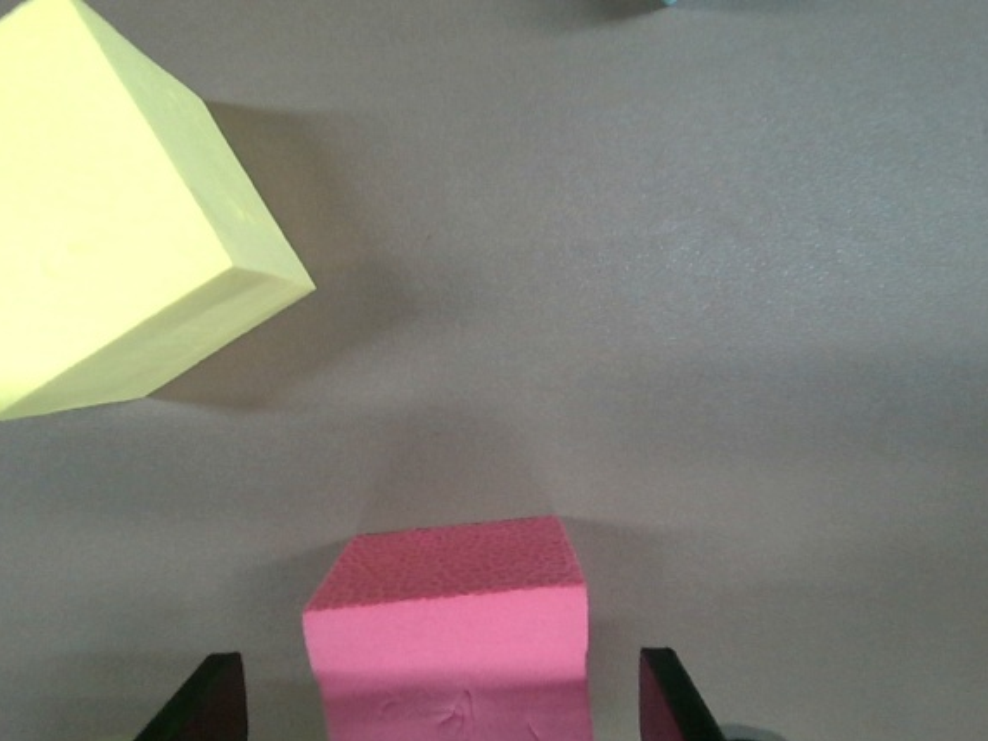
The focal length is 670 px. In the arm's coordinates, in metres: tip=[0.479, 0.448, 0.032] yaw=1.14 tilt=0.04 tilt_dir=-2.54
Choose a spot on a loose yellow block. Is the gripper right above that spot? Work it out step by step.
Loose yellow block: at (92, 215)
Going straight down, the gripper lands at: (442, 662)
Error right in the picture ≈ -0.061 m
Error up in the picture ≈ 0.102 m
Picture right, in the arm's axes = (cos(yaw), sin(yaw)) = (cos(1.14), sin(1.14)) = (0.418, 0.909)
Picture up, in the arm's axes = (-sin(yaw), cos(yaw)) = (-0.909, 0.418)
Move = error right × picture right + error up × picture up = -0.061 × (0.418, 0.909) + 0.102 × (-0.909, 0.418) = (-0.118, -0.013) m
New position = tip + move = (0.479, 0.448) + (-0.118, -0.013) = (0.361, 0.435) m
Distance to move = √((-0.118)² + (-0.013)²) = 0.119 m
Lined up (within 0.02 m)? 0.119 ≥ 0.02, so no
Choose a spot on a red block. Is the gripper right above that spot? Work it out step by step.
Red block: at (457, 677)
Going straight down, the gripper lands at: (442, 662)
Error right in the picture ≈ 0.006 m
Error up in the picture ≈ 0.009 m (measured parallel to the ground, though from here the point appears below the landing spot)
Picture right, in the arm's axes = (cos(yaw), sin(yaw)) = (cos(1.14), sin(1.14)) = (0.418, 0.909)
Picture up, in the arm's axes = (-sin(yaw), cos(yaw)) = (-0.909, 0.418)
Move = error right × picture right + error up × picture up = 0.006 × (0.418, 0.909) + 0.009 × (-0.909, 0.418) = (-0.006, 0.009) m
New position = tip + move = (0.479, 0.448) + (-0.006, 0.009) = (0.473, 0.457) m
Distance to move = √((-0.006)² + 0.009²) = 0.011 m
Lined up (within 0.02 m)? 0.011 < 0.02, so yes
